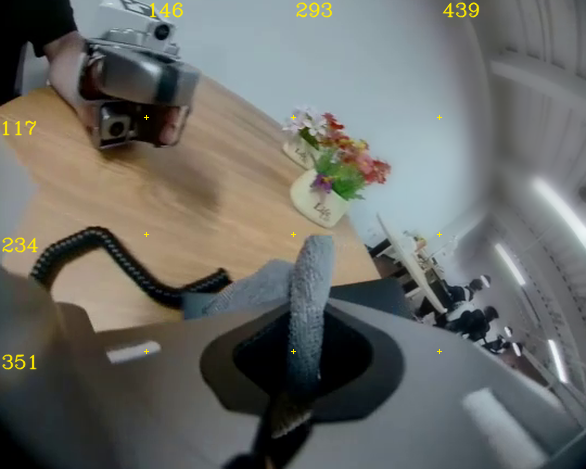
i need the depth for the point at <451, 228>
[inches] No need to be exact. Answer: Around 97 inches.
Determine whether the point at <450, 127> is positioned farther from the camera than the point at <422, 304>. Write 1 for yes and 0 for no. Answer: 0
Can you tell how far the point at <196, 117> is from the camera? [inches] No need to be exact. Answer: Around 11 inches.
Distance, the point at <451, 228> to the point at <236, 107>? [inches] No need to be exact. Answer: Around 157 inches.
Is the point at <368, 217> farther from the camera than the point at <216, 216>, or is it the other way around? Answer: The point at <368, 217>.
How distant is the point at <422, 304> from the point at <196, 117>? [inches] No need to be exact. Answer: Around 142 inches.
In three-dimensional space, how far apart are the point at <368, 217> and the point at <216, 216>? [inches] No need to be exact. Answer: Around 86 inches.
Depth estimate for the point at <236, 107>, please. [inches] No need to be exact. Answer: Around 20 inches.
